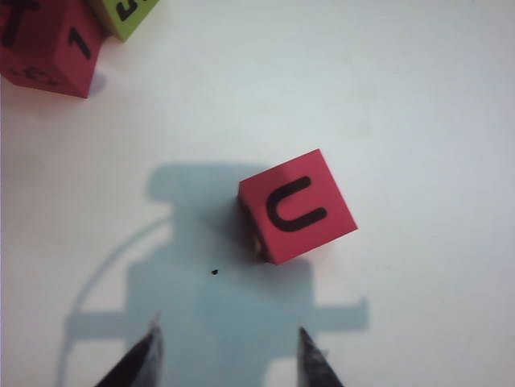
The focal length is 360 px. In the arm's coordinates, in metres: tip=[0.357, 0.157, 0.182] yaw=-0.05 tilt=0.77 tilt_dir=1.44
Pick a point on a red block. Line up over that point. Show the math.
Red block: at (295, 205)
Where the gripper would land: (231, 298)
Error right in the image ≈ 0.033 m
Error up in the image ≈ 0.053 m
Image right, in the arm's axes = (cos(yaw), sin(yaw)) = (cos(-0.05), sin(-0.05)) = (0.999, -0.050)
Image up, in the arm's axes = (-sin(yaw), cos(yaw)) = (0.050, 0.999)
Move = error right * image right + error up * image up = 0.033 * (0.999, -0.050) + 0.053 * (0.050, 0.999) = (0.036, 0.051) m
Target = tip + move = (0.357, 0.157) + (0.036, 0.051) = (0.393, 0.208) m
Distance to move = sqrt(0.036^2 + 0.051^2) = 0.062 m
Lined up before the move (within 0.02 m)? 0.062 >= 0.02, so no
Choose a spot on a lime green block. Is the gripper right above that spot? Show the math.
Lime green block: at (121, 16)
Where the gripper would land: (231, 298)
Error right in the image ≈ -0.078 m
Error up in the image ≈ 0.176 m
Image right, in the arm's axes = (cos(yaw), sin(yaw)) = (cos(-0.05), sin(-0.05)) = (0.999, -0.050)
Image up, in the arm's axes = (-sin(yaw), cos(yaw)) = (0.050, 0.999)
Move = error right * image right + error up * image up = -0.078 * (0.999, -0.050) + 0.176 * (0.050, 0.999) = (-0.069, 0.180) m
Target = tip + move = (0.357, 0.157) + (-0.069, 0.180) = (0.288, 0.337) m
Distance to move = sqrt((-0.069)^2 + 0.180^2) = 0.193 m
Lined up (within 0.02 m)? 0.193 >= 0.02, so no
